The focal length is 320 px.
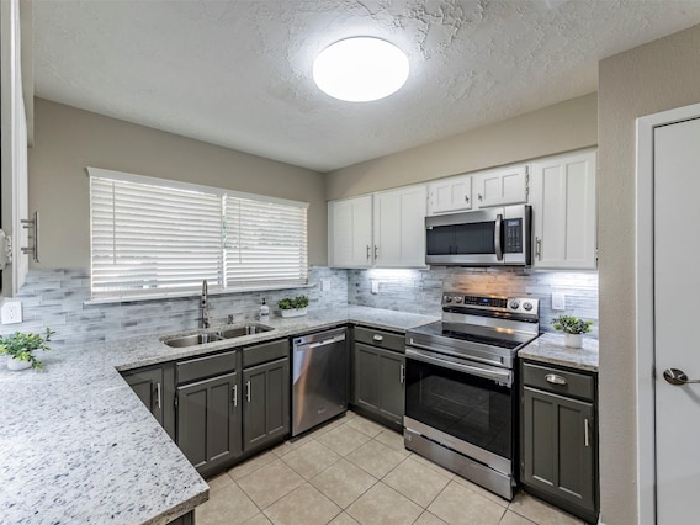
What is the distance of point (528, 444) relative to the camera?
79.2 inches

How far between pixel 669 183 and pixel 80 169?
3.46m

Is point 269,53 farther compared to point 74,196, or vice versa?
point 74,196

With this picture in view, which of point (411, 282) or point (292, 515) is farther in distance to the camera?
point (411, 282)

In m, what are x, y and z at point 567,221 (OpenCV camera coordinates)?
(1.44, -0.27, 2.15)

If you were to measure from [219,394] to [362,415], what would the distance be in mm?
1440

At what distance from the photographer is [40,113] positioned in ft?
6.68

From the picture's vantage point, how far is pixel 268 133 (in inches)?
103

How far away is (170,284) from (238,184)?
3.58 ft

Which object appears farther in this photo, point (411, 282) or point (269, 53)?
point (411, 282)

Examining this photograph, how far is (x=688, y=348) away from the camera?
4.97ft

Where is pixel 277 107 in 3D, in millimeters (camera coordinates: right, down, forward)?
(-492, -1053, 2191)

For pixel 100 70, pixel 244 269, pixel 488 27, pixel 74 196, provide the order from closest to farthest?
pixel 488 27 → pixel 100 70 → pixel 74 196 → pixel 244 269

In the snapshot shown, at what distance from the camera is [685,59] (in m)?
1.51

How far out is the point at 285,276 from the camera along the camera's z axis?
3.47 metres

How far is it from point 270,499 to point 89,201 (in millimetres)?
2344

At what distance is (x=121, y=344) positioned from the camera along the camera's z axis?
222cm

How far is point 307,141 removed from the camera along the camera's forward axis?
9.19 feet

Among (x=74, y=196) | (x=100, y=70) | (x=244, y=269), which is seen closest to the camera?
(x=100, y=70)

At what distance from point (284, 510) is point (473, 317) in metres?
1.97

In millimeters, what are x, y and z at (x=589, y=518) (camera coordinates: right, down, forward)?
(1358, 1450, 1838)

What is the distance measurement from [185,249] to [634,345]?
3.07 metres

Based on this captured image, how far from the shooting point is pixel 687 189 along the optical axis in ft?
5.00
